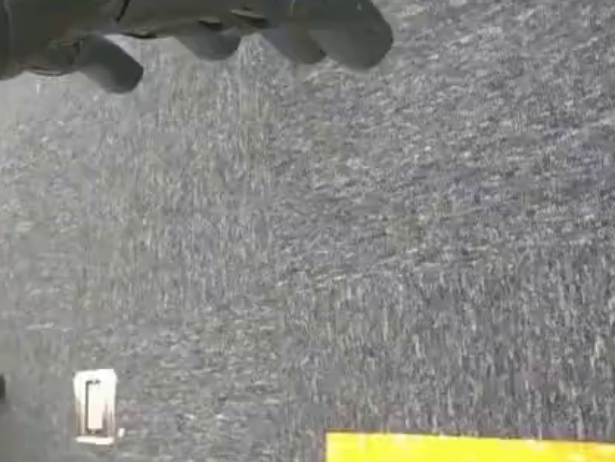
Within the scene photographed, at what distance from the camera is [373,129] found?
2.027 feet

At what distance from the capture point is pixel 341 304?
615 millimetres

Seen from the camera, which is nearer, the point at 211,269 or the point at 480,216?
the point at 480,216

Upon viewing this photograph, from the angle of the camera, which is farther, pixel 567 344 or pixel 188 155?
pixel 188 155

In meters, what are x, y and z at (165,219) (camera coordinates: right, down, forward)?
(-0.189, -0.015, 0.826)

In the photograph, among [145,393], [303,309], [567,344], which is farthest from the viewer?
[145,393]

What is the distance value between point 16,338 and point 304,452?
0.71 m

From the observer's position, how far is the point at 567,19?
0.51 metres

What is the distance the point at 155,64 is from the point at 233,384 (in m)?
0.47

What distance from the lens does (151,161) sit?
869mm

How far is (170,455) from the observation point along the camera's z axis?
75.8 cm

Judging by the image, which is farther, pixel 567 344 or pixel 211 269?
pixel 211 269

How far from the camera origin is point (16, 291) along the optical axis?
1114 mm

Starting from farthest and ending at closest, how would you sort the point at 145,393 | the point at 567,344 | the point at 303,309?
the point at 145,393
the point at 303,309
the point at 567,344

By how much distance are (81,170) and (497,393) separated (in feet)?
2.46

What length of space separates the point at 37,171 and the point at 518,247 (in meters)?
0.90

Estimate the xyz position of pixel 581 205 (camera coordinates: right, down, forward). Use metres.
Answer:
(0.196, -0.017, 0.481)

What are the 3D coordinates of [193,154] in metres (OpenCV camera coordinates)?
(-0.147, -0.097, 0.803)

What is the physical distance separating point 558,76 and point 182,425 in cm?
54.9

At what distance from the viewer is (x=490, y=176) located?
53.2 centimetres

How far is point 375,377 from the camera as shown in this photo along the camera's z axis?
22.73 inches

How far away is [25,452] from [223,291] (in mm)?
574

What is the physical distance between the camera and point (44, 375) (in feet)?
3.29
